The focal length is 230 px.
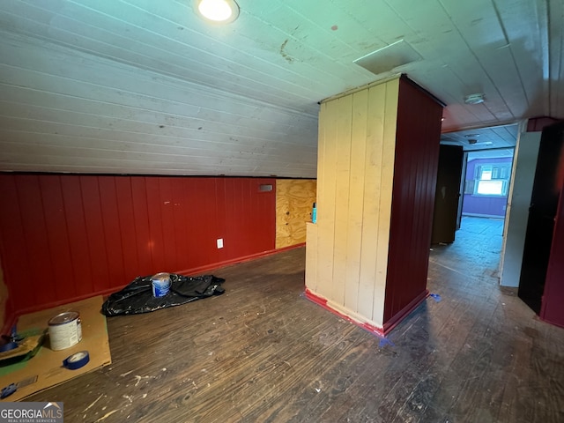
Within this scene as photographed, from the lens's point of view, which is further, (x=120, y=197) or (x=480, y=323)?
(x=120, y=197)

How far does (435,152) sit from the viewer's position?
7.09 ft

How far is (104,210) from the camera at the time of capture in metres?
2.37

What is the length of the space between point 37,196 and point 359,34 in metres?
2.80

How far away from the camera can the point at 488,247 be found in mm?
4270

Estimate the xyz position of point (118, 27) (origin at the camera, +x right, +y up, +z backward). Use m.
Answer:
(-0.74, 0.84, -1.06)

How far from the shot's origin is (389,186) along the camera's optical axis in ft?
5.51

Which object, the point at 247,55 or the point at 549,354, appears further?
the point at 549,354

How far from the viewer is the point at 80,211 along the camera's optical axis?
225 cm

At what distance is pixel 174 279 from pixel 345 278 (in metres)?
1.89

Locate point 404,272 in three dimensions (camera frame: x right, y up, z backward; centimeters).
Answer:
(107, -53, -202)

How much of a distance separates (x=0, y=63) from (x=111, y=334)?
1851 millimetres

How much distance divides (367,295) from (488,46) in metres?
1.74

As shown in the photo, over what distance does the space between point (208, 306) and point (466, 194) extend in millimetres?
9330

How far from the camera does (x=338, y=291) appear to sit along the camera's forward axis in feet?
7.03

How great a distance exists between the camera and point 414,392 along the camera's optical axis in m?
1.35

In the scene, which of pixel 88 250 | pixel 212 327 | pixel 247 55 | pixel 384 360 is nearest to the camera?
pixel 247 55

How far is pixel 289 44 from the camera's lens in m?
1.21

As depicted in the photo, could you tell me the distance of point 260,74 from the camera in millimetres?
1525

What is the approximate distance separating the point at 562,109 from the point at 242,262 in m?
3.84

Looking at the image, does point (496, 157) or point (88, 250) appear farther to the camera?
point (496, 157)

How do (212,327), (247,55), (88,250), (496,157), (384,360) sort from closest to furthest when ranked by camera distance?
(247,55) → (384,360) → (212,327) → (88,250) → (496,157)

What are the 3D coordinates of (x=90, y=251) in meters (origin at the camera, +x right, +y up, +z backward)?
(-1.93, -0.40, -2.34)
